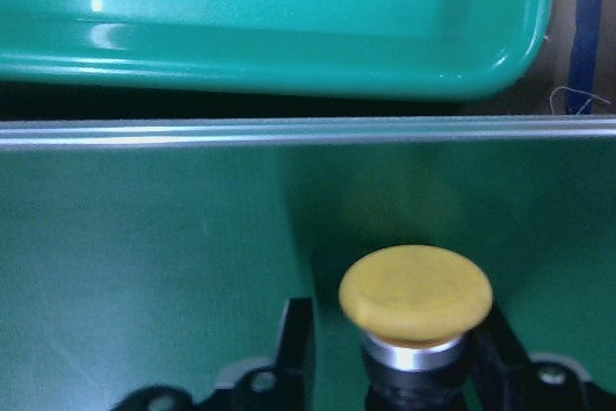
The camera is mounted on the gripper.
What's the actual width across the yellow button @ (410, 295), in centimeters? 3.8
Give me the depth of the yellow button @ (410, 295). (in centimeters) 13.2
